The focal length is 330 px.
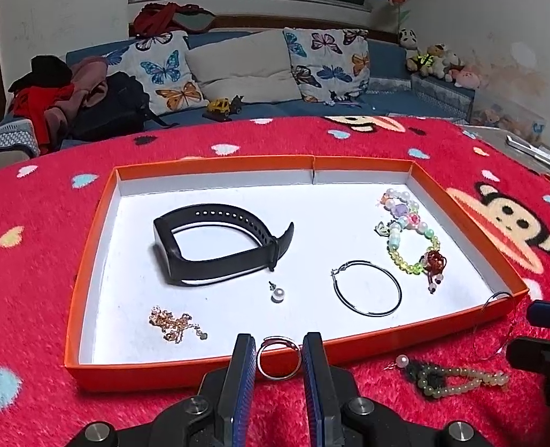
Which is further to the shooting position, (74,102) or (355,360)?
(74,102)

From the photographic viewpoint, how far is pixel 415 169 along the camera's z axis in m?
0.327

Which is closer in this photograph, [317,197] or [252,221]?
[252,221]

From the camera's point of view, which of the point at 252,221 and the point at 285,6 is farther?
the point at 285,6

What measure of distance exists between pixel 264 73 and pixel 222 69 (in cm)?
23.8

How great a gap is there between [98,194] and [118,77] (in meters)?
1.292

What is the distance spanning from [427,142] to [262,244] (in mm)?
368

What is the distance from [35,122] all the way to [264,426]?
4.340 feet

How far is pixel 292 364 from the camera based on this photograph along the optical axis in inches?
6.05

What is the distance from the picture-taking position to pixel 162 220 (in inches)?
8.56

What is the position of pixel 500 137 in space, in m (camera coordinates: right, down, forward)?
(0.519, -0.214, 0.615)

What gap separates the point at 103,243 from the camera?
216 mm

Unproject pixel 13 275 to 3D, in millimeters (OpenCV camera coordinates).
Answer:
(-210, 35, 199)

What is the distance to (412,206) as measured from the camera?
302mm

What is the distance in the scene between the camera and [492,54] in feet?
5.294

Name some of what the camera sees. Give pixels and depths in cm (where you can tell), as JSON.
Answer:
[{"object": "red blanket", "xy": [13, 313], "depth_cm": 17.2}, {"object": "small silver ring", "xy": [278, 356]}, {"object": "pearl stud", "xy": [278, 293], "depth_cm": 20.3}, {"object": "coloured bead bracelet", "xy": [410, 232]}, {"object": "black wristband", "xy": [221, 249]}, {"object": "orange tray", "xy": [467, 212]}]

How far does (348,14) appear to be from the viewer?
95.84 inches

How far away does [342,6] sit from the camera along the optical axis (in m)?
2.389
